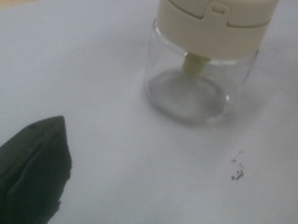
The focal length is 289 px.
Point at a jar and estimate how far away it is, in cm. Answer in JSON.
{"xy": [211, 32], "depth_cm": 17.9}
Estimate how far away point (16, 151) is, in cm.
7.0
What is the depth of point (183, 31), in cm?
18.6
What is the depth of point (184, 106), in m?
0.23
